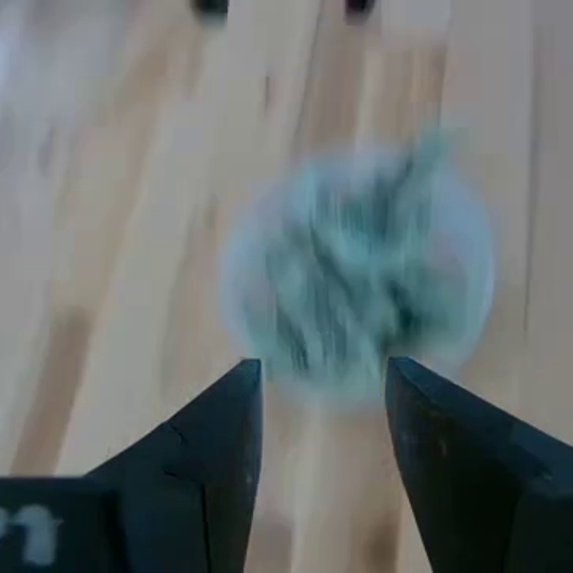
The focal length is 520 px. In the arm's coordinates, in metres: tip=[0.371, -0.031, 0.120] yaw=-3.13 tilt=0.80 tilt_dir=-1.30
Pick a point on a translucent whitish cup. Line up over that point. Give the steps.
Translucent whitish cup: pixel (460, 223)
Going straight down, the gripper lands at: (384, 453)
Error right in the image ≈ 0.040 m
Error up in the image ≈ 0.075 m
Image right, in the arm's axes = (cos(yaw), sin(yaw)) = (cos(-3.13), sin(-3.13)) = (-1.000, -0.012)
Image up, in the arm's axes = (-sin(yaw), cos(yaw)) = (0.012, -1.000)
Move = error right × image right + error up × image up = 0.040 × (-1.000, -0.012) + 0.075 × (0.012, -1.000) = (-0.039, -0.075) m
Target = tip + move = (0.371, -0.031) + (-0.039, -0.075) = (0.332, -0.106) m
Distance to move = √((-0.039)² + (-0.075)²) = 0.085 m
Already lined up (within 0.02 m)? 0.085 ≥ 0.02, so no
